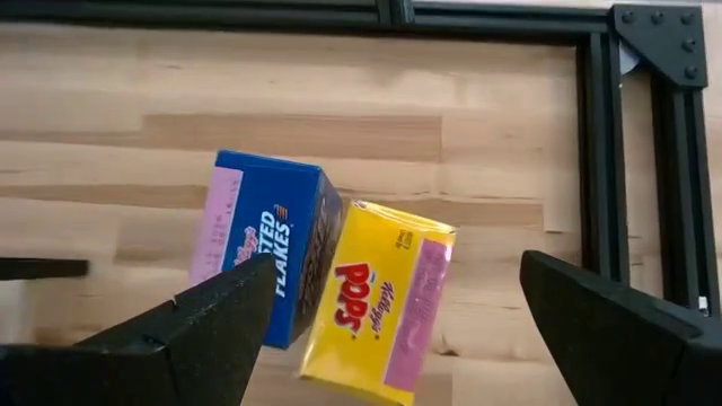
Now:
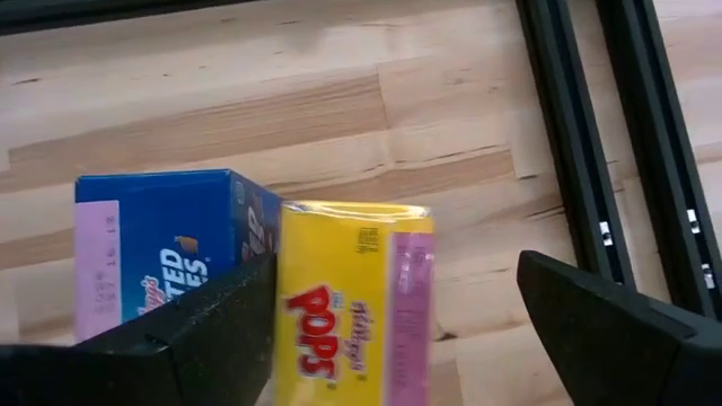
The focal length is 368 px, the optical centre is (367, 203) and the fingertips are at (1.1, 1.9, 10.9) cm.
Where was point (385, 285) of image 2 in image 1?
[409, 276]
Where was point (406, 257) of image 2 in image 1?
[429, 259]
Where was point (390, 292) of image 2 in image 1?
[411, 282]
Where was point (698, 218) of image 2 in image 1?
[709, 304]
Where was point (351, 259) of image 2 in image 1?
[388, 250]
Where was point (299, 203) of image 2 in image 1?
[361, 202]
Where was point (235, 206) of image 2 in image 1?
[317, 194]
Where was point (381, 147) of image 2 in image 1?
[431, 177]
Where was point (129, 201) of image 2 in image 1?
[250, 173]
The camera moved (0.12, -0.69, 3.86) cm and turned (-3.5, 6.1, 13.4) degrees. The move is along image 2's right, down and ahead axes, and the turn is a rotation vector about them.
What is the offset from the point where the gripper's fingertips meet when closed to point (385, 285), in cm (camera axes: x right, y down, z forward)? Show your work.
Same point in image 1: (409, 276)
Lens distortion: small
With the camera's turn undone = (409, 276) rotated by (3.5, -6.1, -13.4) degrees = (383, 246)
Disparity in y = 246 - 285 = -39 px
Pixels from centre = 246 - 203 = 43 px
Depth = (focal length · move down - pixels from centre · move ahead) / disparity = (368 · (-0.69) - 43 · 3.86) / (-39) = (-253.92 - 165.98) / (-39) = -419.9 / (-39) = 10.8 cm
Right of the camera = (x - centre x) · depth / focal length = (385 - 367) · 10.8 / 368 = 0.5 cm
Down from the camera = (y - centre y) · depth / focal length = (285 - 203) · 10.8 / 368 = 2.4 cm
Offset = (right, down, depth) - fingertips = (0.5, 2.4, 10.8) - (1.1, 1.9, 10.9) = (-0.6, 0.5, -0.1) cm
Is that point where the fingertips would close? yes
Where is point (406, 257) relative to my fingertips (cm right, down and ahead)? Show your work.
Same point in image 1: (429, 259)
Lens distortion: small
With the camera's turn undone = (429, 259) rotated by (3.5, -6.1, -13.4) degrees = (398, 225)
Disparity in y = 225 - 257 = -32 px
Pixels from centre = 225 - 203 = 22 px
Depth = (focal length · move down - pixels from centre · move ahead) / disparity = (368 · (-0.69) - 22 · 3.86) / (-32) = (-253.92 - 84.92) / (-32) = -338.84 / (-32) = 10.6 cm
Right of the camera = (x - centre x) · depth / focal length = (406 - 367) · 10.6 / 368 = 1.1 cm
Down from the camera = (y - centre y) · depth / focal length = (257 - 203) · 10.6 / 368 = 1.6 cm
Offset = (right, down, depth) - fingertips = (1.1, 1.6, 10.6) - (1.1, 1.9, 10.9) = (0.0, -0.3, -0.3) cm
Is that point where the fingertips would close? yes
